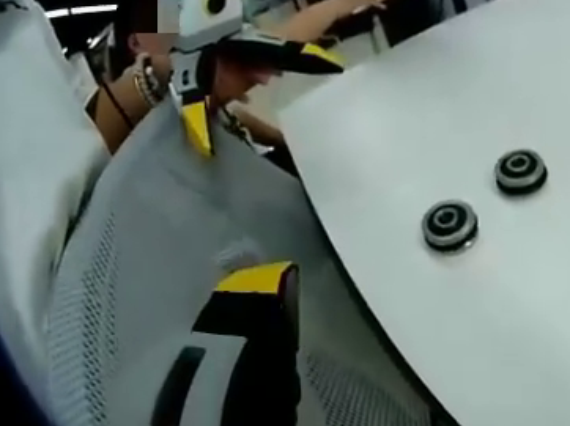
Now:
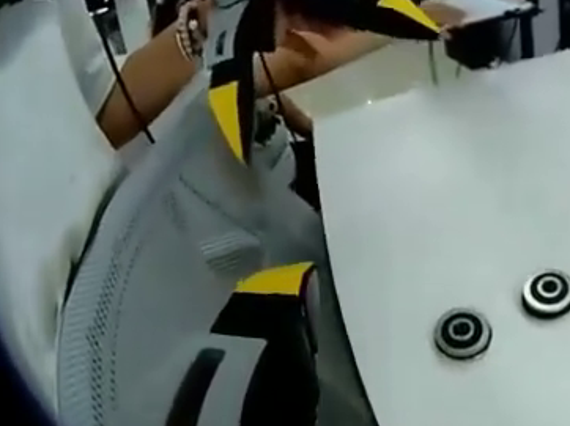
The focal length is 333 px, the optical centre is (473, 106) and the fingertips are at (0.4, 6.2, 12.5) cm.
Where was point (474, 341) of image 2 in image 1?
[460, 226]
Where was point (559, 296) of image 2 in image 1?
[529, 169]
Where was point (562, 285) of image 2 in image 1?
[530, 160]
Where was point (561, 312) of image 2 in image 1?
[534, 184]
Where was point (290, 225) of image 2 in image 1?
[267, 194]
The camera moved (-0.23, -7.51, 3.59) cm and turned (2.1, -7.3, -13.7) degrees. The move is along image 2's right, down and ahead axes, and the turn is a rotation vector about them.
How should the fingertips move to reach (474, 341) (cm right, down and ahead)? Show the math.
Same point in image 1: (460, 226)
Lens distortion: too large to triangulate
Depth ≈ 19.6 cm
Right of the camera ≈ 0.0 cm
Down from the camera ≈ 16.9 cm
From the fingertips = (right, down, depth) − fingertips = (0.0, 16.9, 19.6) − (0.4, 6.2, 12.5) = (-0.4, 10.7, 7.1) cm
Between the fingers? no
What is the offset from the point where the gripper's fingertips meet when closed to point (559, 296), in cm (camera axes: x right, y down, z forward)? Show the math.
Same point in image 1: (529, 169)
Lens distortion: too large to triangulate
Depth ≈ 22.3 cm
Right of the camera ≈ 6.7 cm
Down from the camera ≈ 14.8 cm
From the fingertips = (right, down, depth) − fingertips = (6.7, 14.8, 22.3) − (0.4, 6.2, 12.5) = (6.3, 8.6, 9.8) cm
Between the fingers? no
